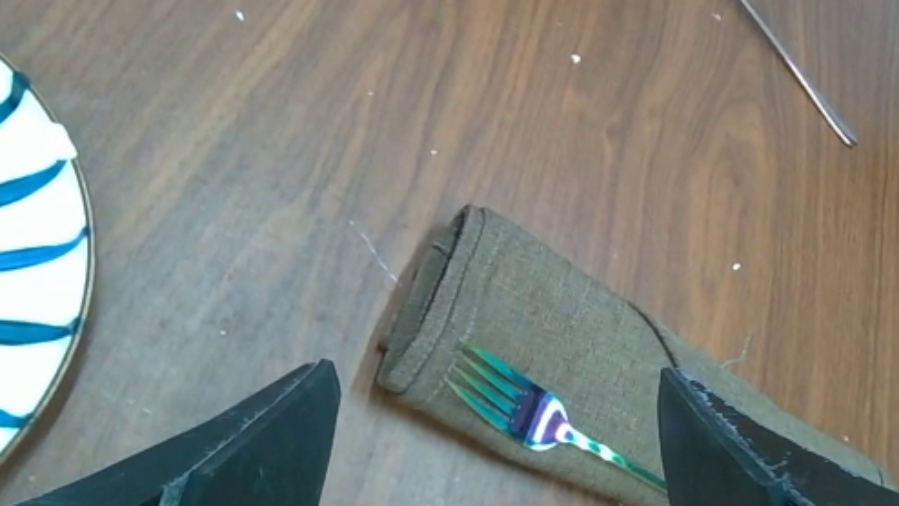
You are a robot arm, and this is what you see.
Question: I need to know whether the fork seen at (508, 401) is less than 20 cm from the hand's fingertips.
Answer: Yes

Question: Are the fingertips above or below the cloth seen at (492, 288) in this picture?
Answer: Below

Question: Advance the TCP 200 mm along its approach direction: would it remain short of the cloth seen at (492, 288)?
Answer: No

